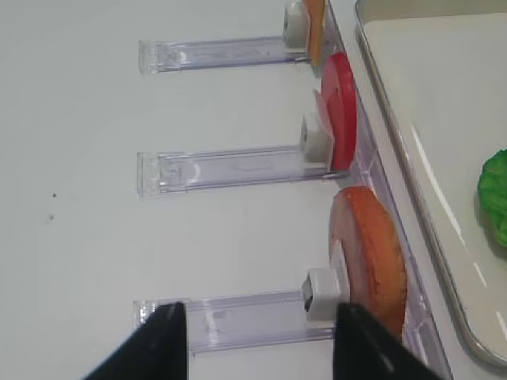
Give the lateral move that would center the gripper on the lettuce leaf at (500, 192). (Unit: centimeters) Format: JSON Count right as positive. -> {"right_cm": 17.4}
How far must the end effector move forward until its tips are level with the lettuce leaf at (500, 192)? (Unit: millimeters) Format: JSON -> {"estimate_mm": 243}
